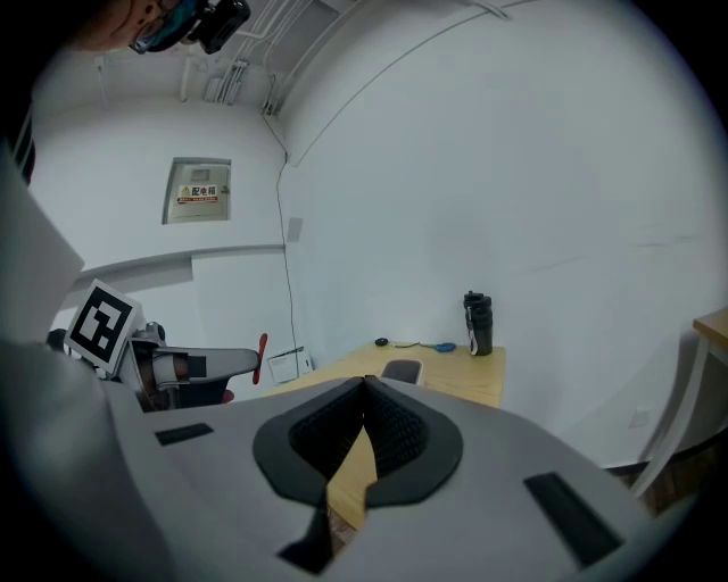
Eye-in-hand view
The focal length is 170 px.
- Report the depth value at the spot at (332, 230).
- 940mm
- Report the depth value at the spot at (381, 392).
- 84mm
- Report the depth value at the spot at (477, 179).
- 434mm
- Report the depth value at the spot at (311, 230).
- 1090mm
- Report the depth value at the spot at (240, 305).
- 965mm
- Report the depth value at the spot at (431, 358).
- 535mm
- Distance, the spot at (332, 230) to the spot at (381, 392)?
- 967mm
